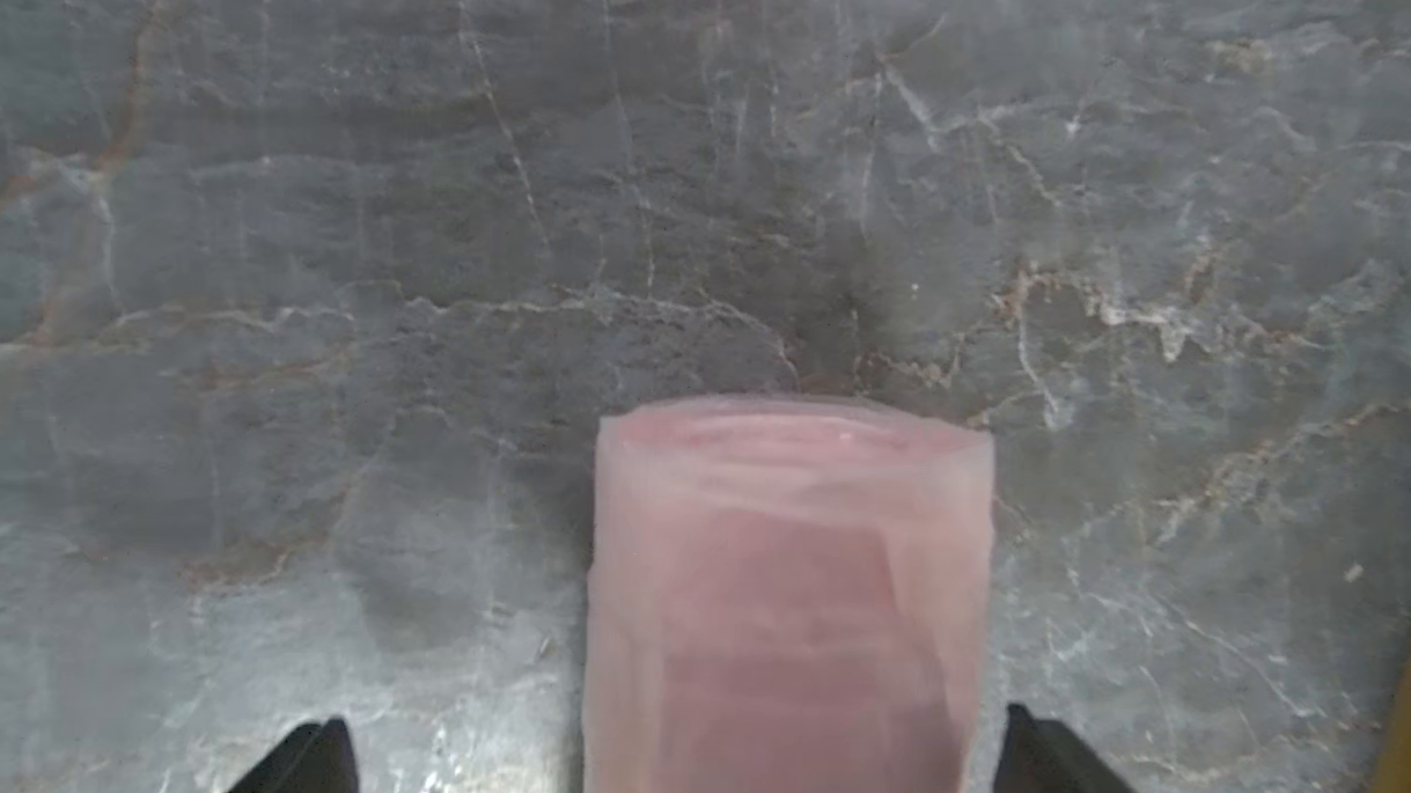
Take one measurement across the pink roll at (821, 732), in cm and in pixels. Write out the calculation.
True size ≈ 4.9 cm
Edge pixels: (582, 718), (974, 741)
Apparent size = √((974 − 582)² + (741 − 718)²) = 393 px
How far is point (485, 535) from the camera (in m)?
0.12
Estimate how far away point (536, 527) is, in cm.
12.4
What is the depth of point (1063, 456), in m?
0.14
